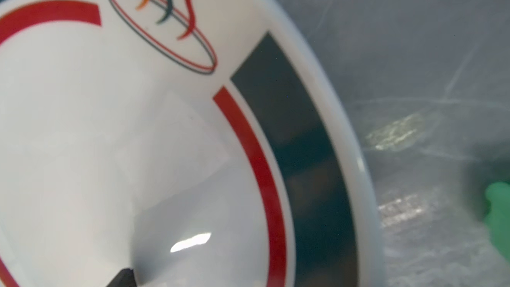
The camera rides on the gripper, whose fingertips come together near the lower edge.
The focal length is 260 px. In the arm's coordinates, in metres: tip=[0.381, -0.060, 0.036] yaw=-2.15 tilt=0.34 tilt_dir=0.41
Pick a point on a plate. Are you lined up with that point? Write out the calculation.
Plate: pixel (111, 116)
Spot straight below the gripper: (229, 281)
Error right in the picture ≈ -0.037 m
Error up in the picture ≈ 0.057 m
Picture right, in the arm's axes = (cos(yaw), sin(yaw)) = (cos(-2.15), sin(-2.15)) = (-0.547, -0.837)
Picture up, in the arm's axes = (-sin(yaw), cos(yaw)) = (0.837, -0.547)
Move = error right × picture right + error up × picture up = -0.037 × (-0.547, -0.837) + 0.057 × (0.837, -0.547) = (0.068, 0.000) m
New position = tip + move = (0.381, -0.060) + (0.068, 0.000) = (0.449, -0.060) m
Distance to move = √(0.068² + 0.000²) = 0.068 m
Lined up (within 0.02 m)? 0.068 ≥ 0.02, so no
